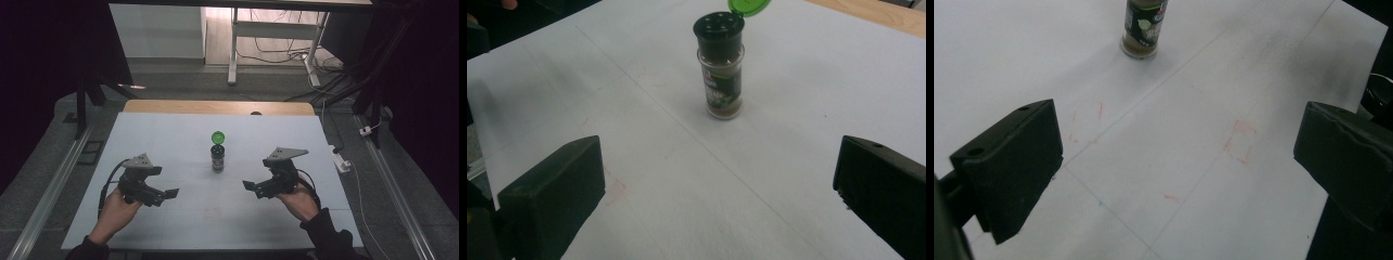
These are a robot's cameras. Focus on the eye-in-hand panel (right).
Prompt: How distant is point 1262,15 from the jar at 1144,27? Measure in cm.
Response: 23.5 cm

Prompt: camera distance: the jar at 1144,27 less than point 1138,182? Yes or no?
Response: No

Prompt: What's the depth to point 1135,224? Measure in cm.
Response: 17.8 cm

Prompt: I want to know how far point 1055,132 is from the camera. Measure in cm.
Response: 8.5 cm

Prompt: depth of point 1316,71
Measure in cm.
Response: 32.8 cm

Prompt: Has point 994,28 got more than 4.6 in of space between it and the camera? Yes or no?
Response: Yes

